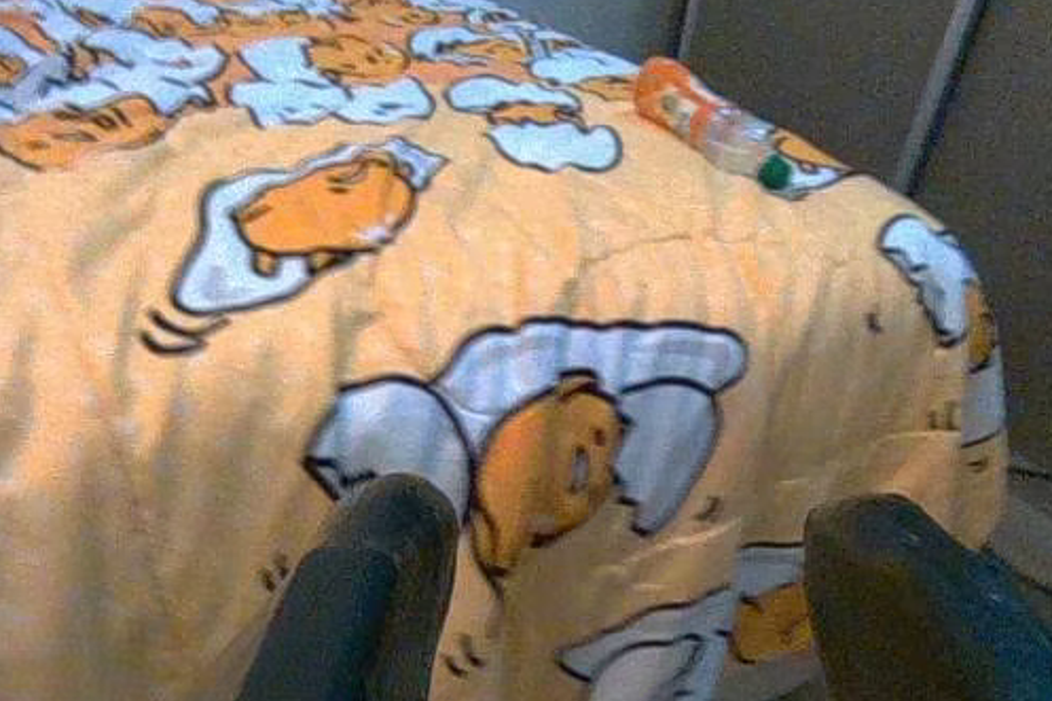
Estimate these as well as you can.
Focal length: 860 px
* **the bottle at x=674, y=98_width (inches):** 2
